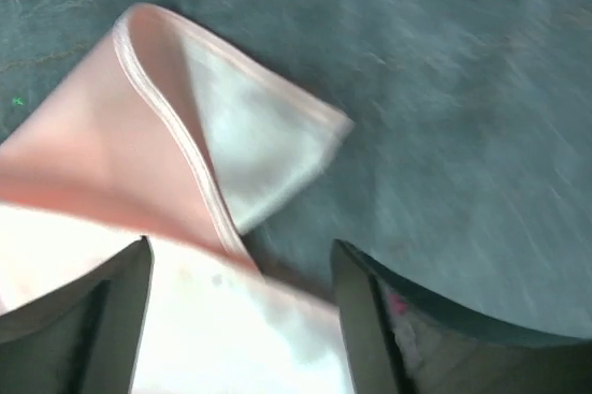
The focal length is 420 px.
Measured against the claw, the cloth seen at (170, 140) lies left.
The approach-axis offset between the TCP and the cloth seen at (170, 140) is 5.9cm.
